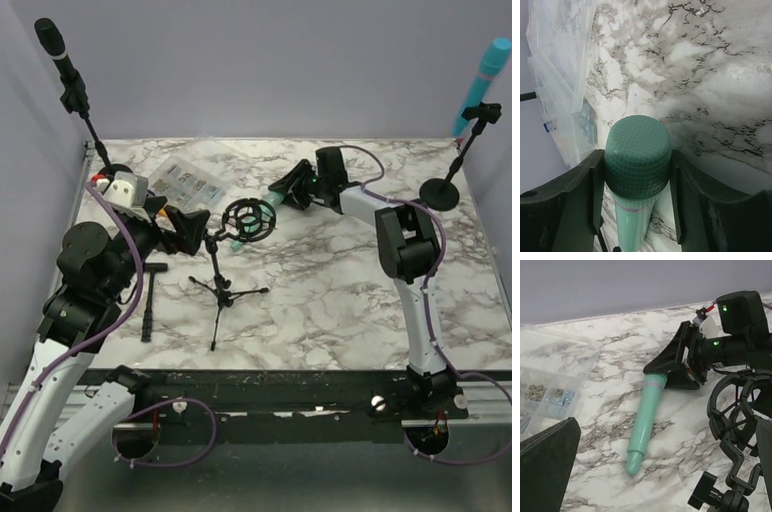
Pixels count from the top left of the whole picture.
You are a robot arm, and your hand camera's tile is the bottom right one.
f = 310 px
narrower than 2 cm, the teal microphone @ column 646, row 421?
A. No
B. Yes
A
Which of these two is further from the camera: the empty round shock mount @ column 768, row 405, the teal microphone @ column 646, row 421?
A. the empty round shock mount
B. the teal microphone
B
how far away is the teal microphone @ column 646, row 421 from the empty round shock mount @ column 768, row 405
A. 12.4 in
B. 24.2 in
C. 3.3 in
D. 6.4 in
A
